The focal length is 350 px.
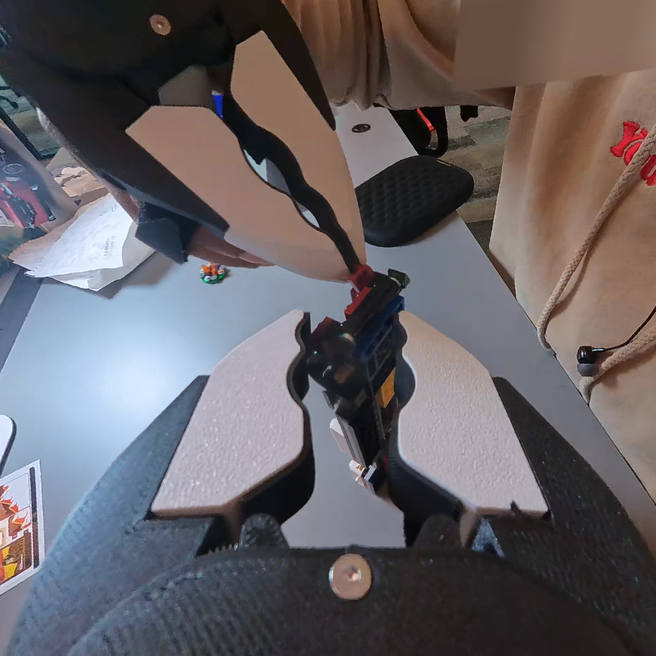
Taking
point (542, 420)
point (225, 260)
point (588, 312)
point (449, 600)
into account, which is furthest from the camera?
point (588, 312)

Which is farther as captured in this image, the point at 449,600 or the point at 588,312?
the point at 588,312

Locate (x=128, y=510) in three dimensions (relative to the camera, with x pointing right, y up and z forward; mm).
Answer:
(-35, -33, 63)

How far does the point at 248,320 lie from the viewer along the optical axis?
395 millimetres

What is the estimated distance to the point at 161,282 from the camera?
18.33 inches

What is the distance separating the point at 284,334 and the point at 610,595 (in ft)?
0.31

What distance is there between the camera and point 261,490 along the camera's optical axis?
65 millimetres

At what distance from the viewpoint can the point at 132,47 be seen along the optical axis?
0.11m

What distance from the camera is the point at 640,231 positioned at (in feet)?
0.65

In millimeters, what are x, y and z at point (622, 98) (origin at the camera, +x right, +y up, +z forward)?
(175, 135, 198)

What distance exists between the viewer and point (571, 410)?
0.27 metres

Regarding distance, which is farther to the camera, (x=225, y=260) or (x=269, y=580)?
(x=225, y=260)

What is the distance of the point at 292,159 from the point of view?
139 millimetres

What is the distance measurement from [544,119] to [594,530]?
0.29 meters

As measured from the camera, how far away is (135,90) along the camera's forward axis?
0.395 feet

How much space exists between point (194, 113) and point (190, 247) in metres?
0.05

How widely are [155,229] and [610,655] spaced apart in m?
0.16

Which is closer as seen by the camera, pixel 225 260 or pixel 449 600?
pixel 449 600

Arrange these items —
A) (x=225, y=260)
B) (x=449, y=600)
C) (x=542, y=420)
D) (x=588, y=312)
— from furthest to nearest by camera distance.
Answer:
(x=588, y=312), (x=225, y=260), (x=542, y=420), (x=449, y=600)

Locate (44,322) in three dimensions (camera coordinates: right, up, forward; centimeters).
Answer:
(-34.5, 0.5, 45.7)

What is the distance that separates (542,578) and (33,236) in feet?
2.36

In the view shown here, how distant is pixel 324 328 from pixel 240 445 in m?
0.07

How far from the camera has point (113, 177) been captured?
119 mm
